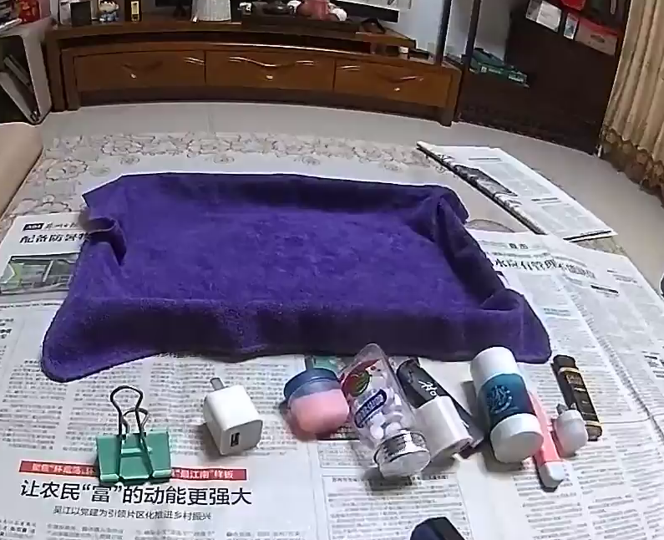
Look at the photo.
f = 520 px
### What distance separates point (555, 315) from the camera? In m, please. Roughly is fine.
0.47

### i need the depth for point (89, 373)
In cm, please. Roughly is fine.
31

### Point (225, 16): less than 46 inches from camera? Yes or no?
No.

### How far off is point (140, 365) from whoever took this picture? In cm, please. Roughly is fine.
32

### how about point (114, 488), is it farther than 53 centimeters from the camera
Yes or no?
No.

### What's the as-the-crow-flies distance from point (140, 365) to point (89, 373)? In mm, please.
35

